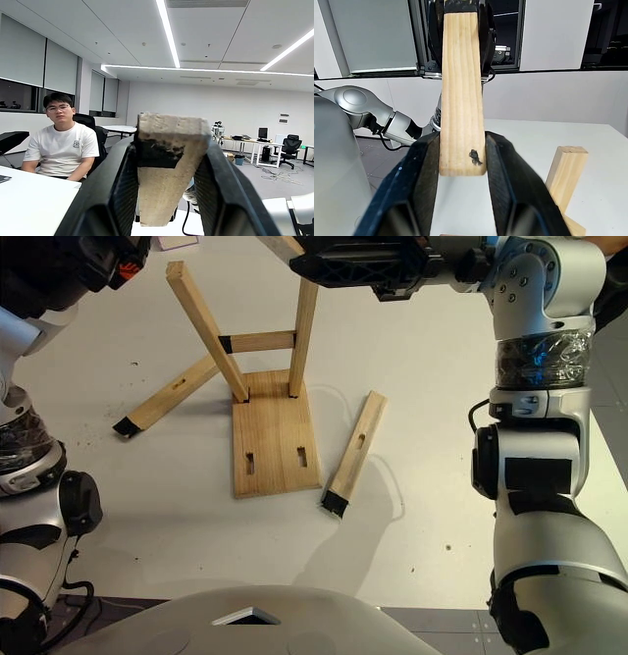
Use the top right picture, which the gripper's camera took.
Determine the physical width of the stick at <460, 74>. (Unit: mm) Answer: 29mm
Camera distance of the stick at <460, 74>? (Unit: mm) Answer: 114mm
